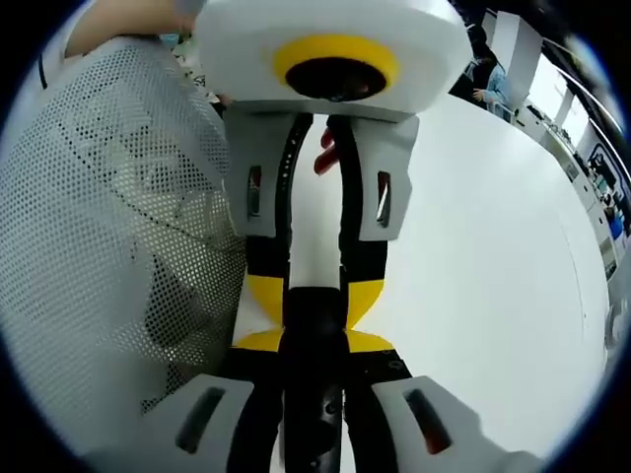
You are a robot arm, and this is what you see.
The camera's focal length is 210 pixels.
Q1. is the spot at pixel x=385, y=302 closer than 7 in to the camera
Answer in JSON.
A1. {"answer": true}

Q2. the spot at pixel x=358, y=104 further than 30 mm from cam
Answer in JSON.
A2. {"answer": true}

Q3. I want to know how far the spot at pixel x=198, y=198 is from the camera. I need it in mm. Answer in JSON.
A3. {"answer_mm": 153}

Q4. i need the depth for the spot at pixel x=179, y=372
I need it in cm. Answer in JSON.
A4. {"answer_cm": 11.0}

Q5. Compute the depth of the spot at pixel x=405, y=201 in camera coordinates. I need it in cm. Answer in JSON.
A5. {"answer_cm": 9.7}

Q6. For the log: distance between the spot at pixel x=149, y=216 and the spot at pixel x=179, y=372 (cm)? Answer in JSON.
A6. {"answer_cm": 12.0}

